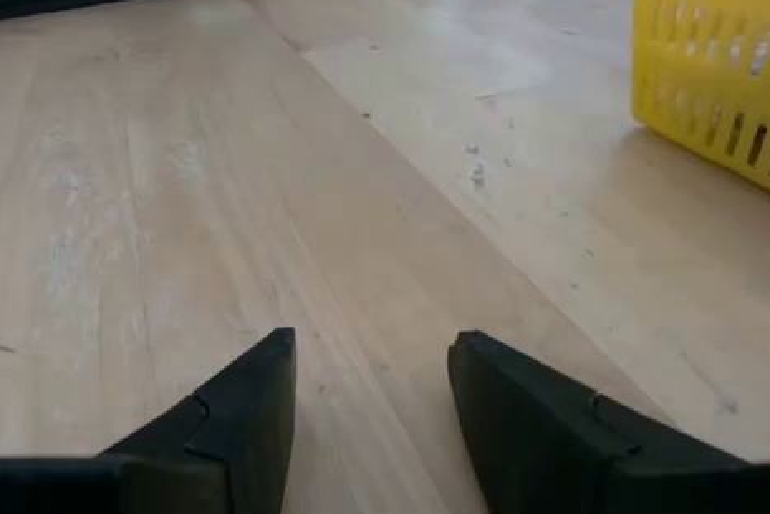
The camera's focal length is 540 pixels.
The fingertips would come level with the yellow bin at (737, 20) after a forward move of 0.06 m.
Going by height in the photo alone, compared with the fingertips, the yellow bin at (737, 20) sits higher.
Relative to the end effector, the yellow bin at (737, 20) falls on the right.
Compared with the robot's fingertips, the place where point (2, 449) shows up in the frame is lower.
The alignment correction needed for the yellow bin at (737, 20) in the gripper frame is 0.10 m to the right and 0.06 m up.
